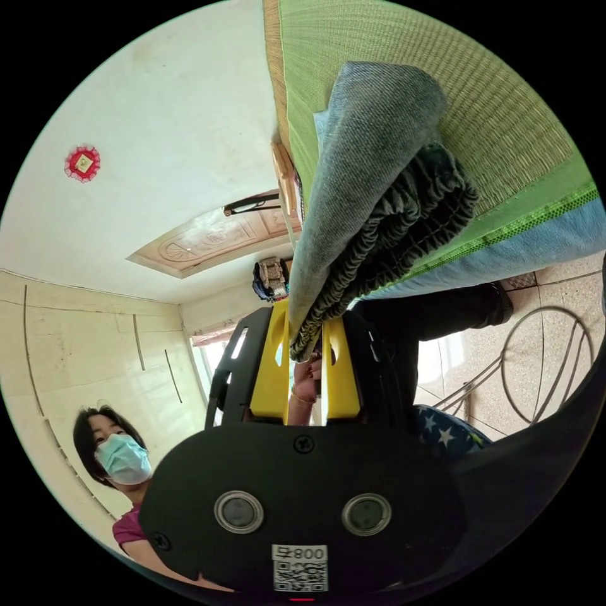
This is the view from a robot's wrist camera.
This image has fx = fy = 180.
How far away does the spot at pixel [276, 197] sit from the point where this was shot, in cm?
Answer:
around 134.2cm
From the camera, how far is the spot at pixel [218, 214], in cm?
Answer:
around 145.3cm
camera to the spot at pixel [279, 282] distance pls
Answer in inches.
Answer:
around 103.3in
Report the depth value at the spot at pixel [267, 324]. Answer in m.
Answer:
around 0.096m
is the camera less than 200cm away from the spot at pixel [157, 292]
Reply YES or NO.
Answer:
NO
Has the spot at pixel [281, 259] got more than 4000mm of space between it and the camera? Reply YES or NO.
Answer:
NO
